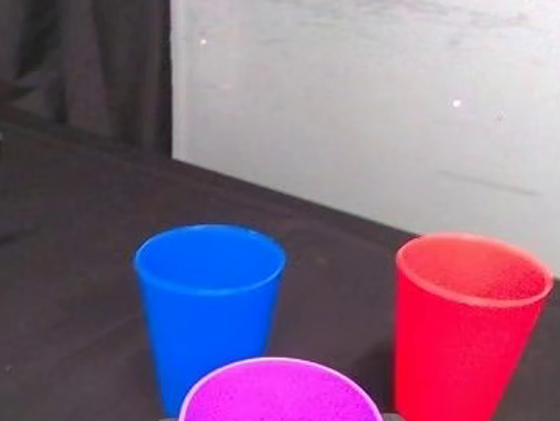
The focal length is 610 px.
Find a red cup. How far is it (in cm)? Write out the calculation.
Position in the image: (457, 375)
Opposite edges: (397, 309), (515, 363)
Span in pixels = √((515 - 397)² + (363 - 309)²) = 130 px
True span ≈ 5.3 cm
Distance from the camera = focal length · true span / span in pixels = 610 · 5.3 / 130 = 24.9 cm
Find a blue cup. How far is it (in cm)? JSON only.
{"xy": [209, 276], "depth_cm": 29.9}
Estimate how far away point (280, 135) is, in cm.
89.1
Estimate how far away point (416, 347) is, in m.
0.264
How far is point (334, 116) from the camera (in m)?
0.825
